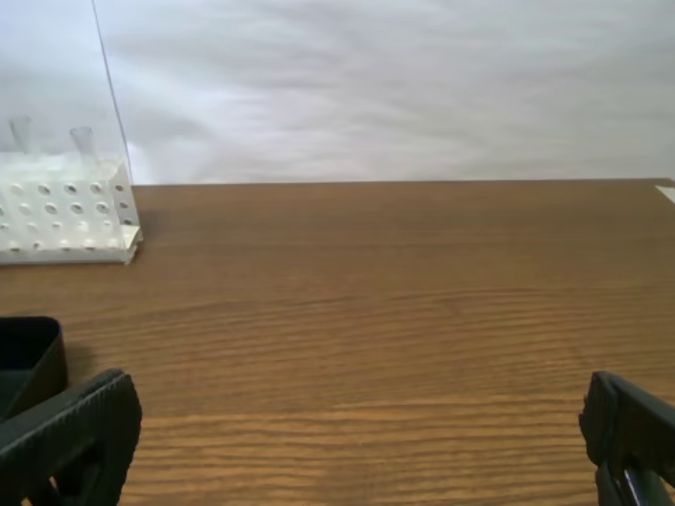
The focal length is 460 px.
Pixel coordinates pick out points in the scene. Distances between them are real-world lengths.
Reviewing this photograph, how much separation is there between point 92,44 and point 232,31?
156 millimetres

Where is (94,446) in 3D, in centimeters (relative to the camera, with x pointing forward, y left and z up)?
(8.5, 4.4, -3.5)

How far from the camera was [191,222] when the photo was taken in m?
0.53

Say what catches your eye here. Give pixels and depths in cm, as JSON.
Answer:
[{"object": "rack", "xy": [26, 211], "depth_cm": 41.7}]

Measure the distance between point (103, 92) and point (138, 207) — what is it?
140 millimetres

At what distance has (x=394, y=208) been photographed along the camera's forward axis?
0.57 meters

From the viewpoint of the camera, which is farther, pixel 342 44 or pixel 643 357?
pixel 342 44

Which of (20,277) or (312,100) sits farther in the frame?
(312,100)

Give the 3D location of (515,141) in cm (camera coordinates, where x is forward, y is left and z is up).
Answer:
(61.7, -24.4, 15.3)

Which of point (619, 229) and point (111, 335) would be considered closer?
point (111, 335)

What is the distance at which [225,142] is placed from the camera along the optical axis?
59.6 centimetres

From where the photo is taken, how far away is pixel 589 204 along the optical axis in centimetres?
58.4

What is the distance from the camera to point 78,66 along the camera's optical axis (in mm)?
537

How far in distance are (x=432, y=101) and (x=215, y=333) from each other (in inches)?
15.70

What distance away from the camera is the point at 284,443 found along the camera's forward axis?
28.4 centimetres

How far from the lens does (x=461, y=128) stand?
1.983ft

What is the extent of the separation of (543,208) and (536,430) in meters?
0.36

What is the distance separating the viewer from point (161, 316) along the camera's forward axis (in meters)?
0.39
